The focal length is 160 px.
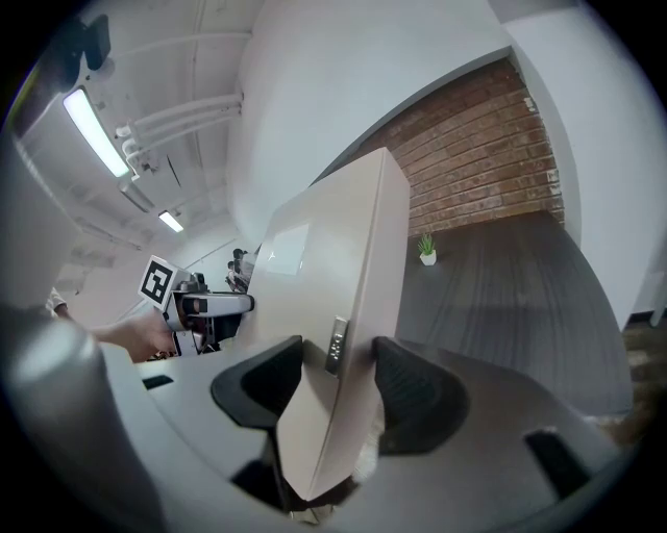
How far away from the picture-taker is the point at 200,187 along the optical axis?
2572mm

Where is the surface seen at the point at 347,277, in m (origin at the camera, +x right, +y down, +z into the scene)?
(0.008, 0.010, 0.103)

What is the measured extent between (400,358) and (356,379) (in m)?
0.039

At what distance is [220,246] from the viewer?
411.5 cm

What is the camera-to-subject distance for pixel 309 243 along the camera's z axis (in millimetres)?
137

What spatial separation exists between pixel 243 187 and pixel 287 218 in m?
2.849

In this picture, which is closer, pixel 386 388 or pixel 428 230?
pixel 386 388

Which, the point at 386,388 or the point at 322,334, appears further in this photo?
the point at 322,334

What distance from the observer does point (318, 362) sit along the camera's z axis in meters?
0.096

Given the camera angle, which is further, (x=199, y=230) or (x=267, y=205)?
(x=199, y=230)

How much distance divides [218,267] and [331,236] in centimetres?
531.7

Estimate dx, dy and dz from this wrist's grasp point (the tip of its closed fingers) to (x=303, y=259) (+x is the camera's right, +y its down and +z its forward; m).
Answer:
(-0.021, -0.055, 0.028)

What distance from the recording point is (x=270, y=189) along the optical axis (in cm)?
168.7

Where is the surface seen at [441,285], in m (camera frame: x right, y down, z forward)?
(0.342, 0.079, 0.452)

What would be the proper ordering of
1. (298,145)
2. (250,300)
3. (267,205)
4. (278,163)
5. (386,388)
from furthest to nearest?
(267,205) → (278,163) → (298,145) → (250,300) → (386,388)

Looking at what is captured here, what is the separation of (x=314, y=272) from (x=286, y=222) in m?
0.095

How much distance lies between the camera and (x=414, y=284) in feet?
1.765

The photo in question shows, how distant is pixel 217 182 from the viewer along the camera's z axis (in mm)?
2803

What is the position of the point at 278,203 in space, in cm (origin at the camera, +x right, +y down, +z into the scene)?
(-66.9, -68.0, 171.2)

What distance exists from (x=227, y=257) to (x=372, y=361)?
17.431 ft

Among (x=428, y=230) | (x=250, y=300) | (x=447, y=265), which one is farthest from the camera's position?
(x=428, y=230)

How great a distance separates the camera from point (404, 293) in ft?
1.731

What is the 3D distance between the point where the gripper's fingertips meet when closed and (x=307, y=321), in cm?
1.7

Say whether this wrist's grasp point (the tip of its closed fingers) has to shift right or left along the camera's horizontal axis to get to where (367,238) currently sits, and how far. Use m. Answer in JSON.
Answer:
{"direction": "right", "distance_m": 0.028}

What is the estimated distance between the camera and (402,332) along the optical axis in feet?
1.268

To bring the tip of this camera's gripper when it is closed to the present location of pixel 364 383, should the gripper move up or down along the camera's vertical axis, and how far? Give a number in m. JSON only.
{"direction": "down", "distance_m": 0.031}

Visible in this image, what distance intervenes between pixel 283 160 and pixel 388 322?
1.556 meters
